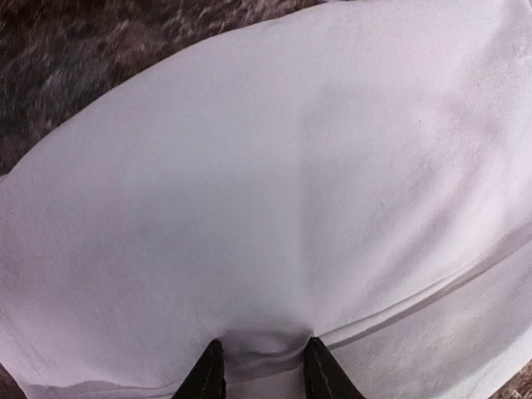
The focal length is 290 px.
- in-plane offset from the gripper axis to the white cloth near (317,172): 1.5 cm right / 6.0 cm up
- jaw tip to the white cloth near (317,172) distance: 6.5 cm
